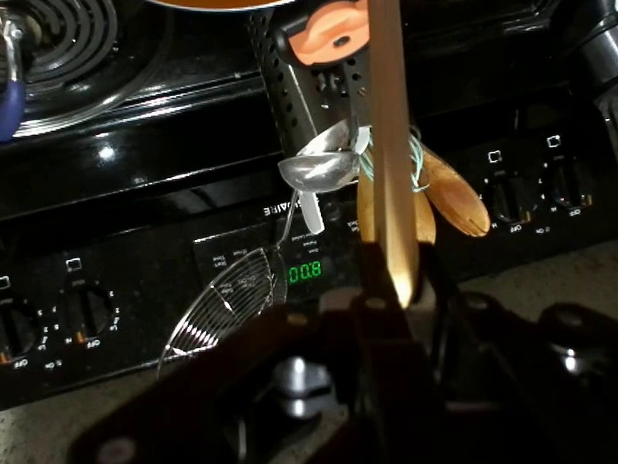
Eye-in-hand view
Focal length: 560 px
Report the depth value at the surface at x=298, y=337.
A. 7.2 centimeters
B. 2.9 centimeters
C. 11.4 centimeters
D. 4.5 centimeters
C
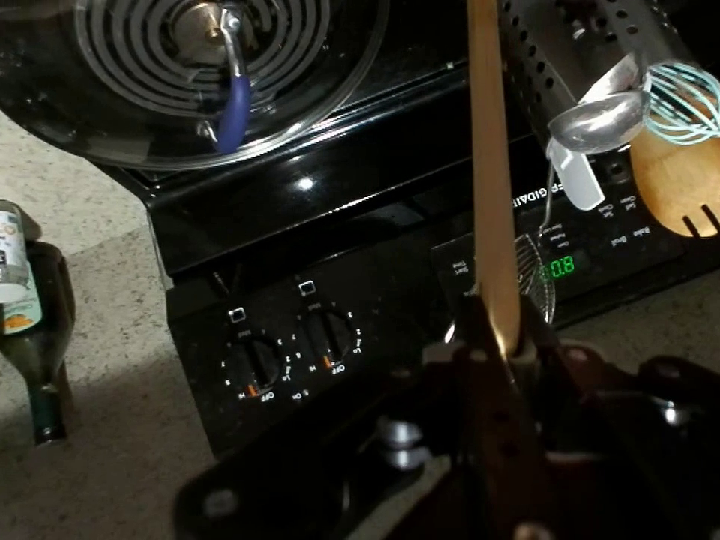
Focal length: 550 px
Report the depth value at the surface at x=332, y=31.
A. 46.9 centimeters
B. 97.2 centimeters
A
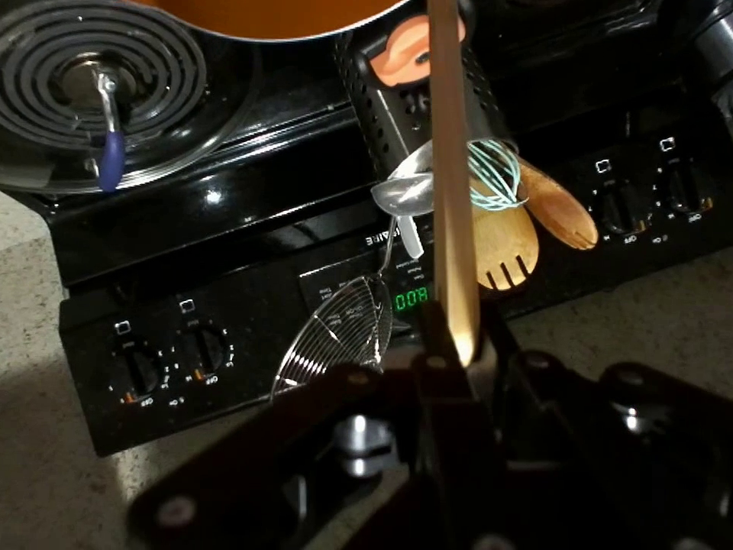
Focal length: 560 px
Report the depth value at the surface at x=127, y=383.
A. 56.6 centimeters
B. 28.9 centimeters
A
